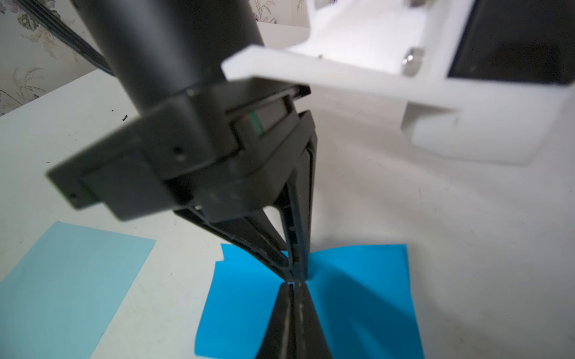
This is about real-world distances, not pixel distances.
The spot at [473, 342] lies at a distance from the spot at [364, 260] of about 6.1 centimeters.
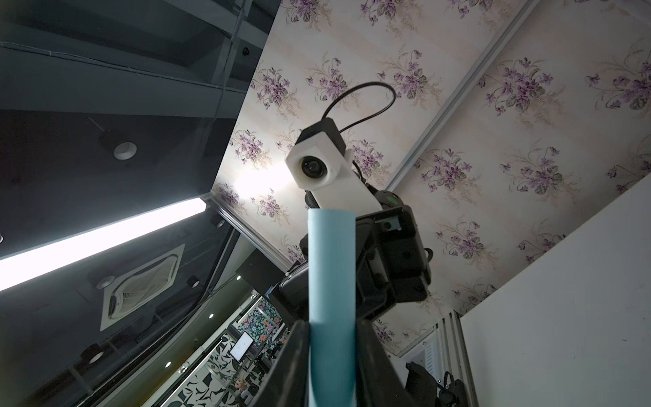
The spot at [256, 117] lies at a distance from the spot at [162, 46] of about 217.4 centimeters.
